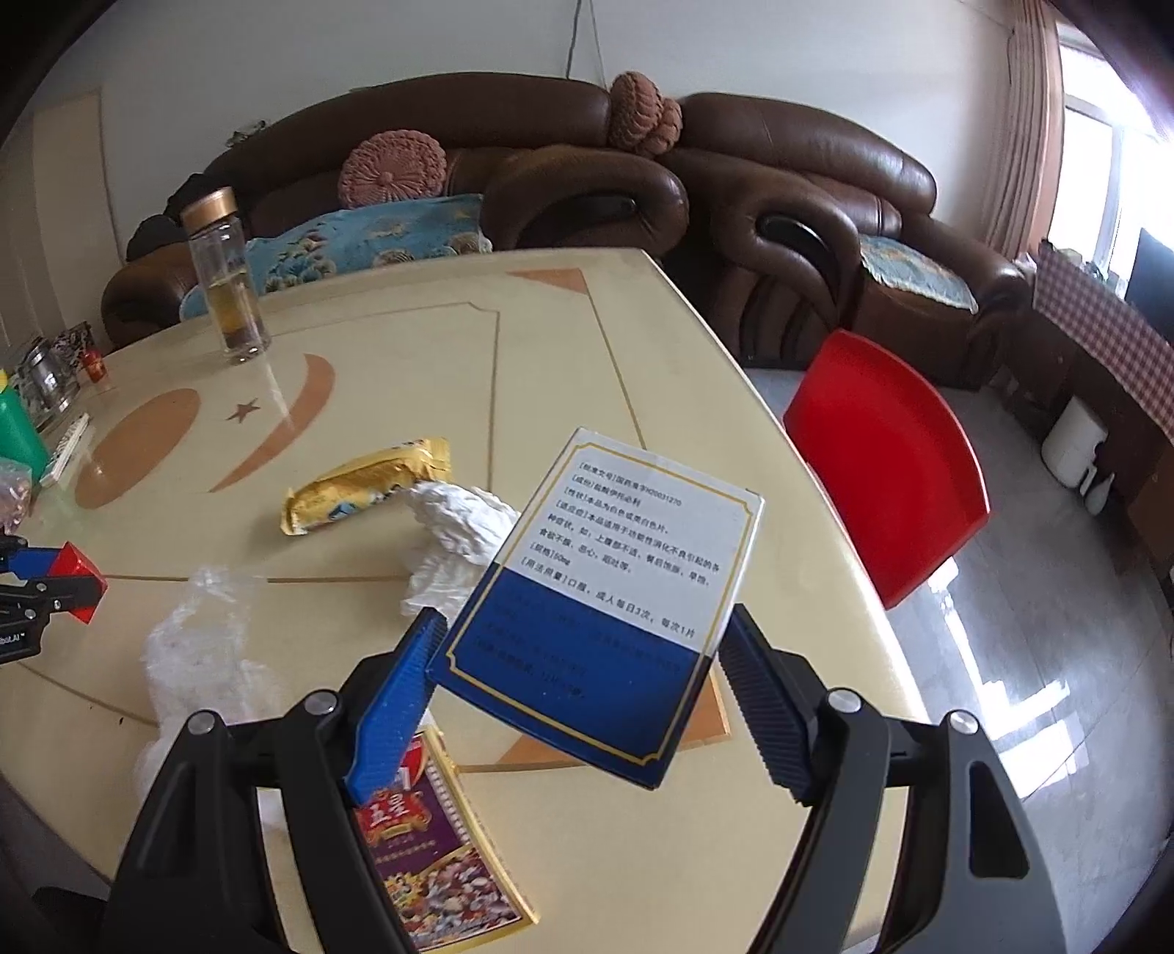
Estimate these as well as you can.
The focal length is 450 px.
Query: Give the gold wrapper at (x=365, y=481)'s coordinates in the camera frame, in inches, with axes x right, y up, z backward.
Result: (-4.9, 0.3, -9.3)
